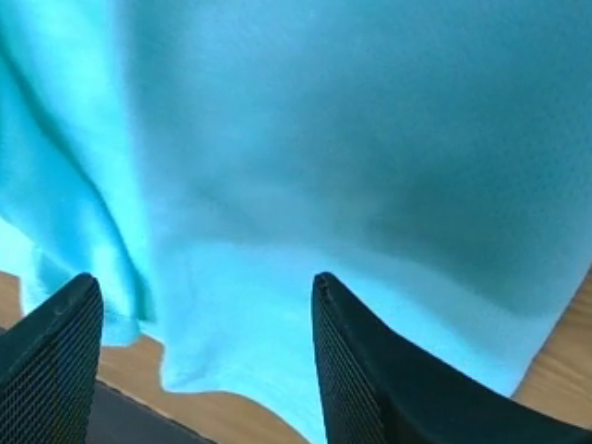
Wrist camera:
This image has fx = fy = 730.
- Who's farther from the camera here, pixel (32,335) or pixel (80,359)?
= pixel (80,359)
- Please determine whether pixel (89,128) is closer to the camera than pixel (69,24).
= no
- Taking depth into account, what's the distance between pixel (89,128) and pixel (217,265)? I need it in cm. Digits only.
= 4.6
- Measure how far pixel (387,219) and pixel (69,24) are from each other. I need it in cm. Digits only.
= 7.5
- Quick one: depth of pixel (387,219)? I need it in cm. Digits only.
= 14.4
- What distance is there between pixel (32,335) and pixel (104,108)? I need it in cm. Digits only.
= 6.7
